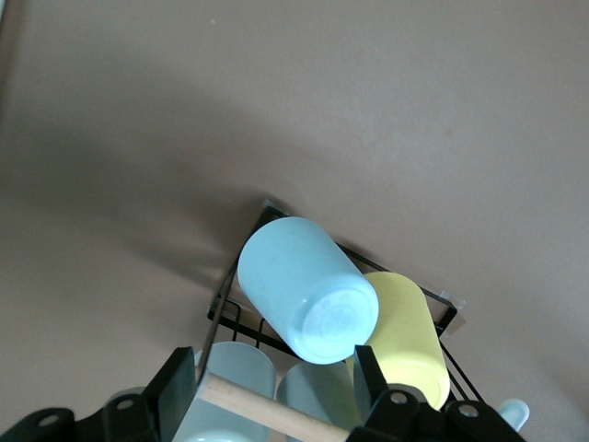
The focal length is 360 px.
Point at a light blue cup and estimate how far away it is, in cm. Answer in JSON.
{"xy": [307, 289], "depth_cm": 19.8}
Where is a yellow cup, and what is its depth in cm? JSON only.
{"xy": [403, 341], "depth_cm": 21.9}
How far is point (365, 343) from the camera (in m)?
0.22
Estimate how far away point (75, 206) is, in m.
0.33
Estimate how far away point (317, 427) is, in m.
0.20
